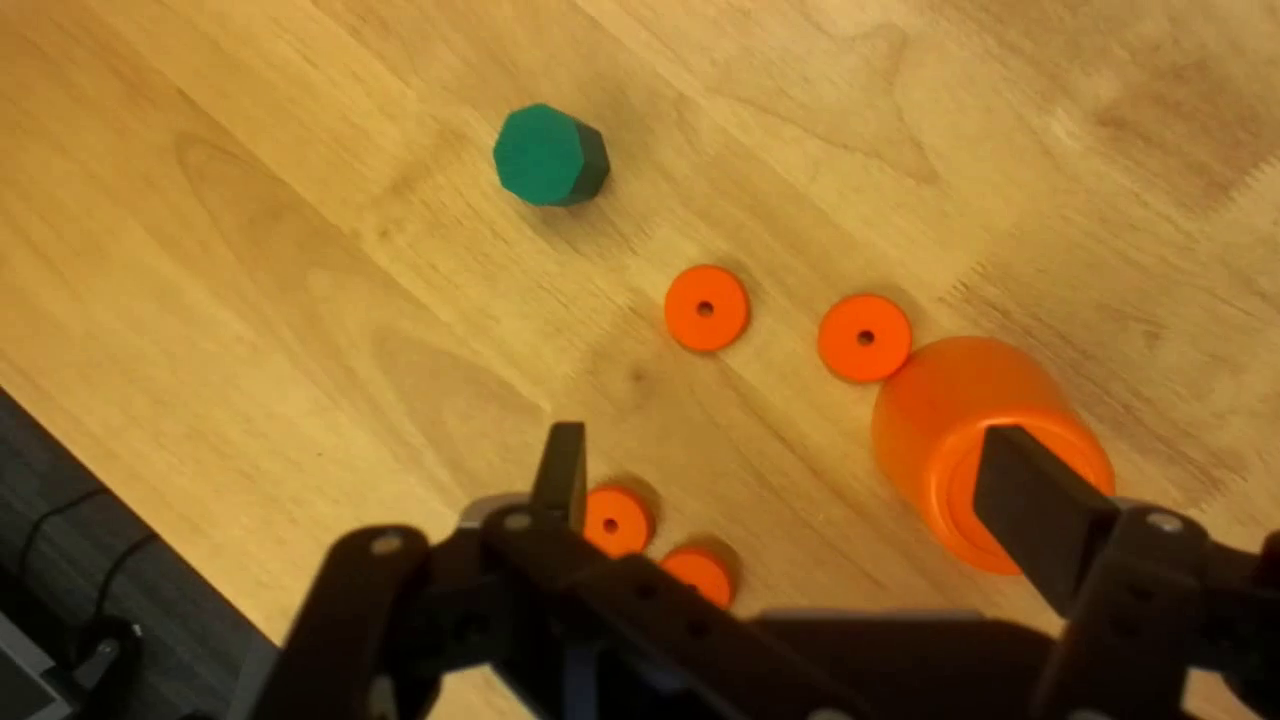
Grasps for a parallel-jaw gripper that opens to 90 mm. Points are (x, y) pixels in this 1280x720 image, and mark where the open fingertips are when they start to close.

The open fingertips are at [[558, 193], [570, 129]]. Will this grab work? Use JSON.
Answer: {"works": false, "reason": "too_narrow"}

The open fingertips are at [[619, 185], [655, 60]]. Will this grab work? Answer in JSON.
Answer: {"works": false, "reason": "finger_hits_object"}

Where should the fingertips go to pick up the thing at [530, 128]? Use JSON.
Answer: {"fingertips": [[550, 230], [578, 89]]}

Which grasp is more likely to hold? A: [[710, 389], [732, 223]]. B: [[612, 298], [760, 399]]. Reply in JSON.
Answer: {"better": "A", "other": "slips"}

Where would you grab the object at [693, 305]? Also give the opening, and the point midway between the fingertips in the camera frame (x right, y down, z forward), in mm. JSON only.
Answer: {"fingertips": [[669, 248], [748, 360]], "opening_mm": 61, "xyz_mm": [30, -26, 324]}

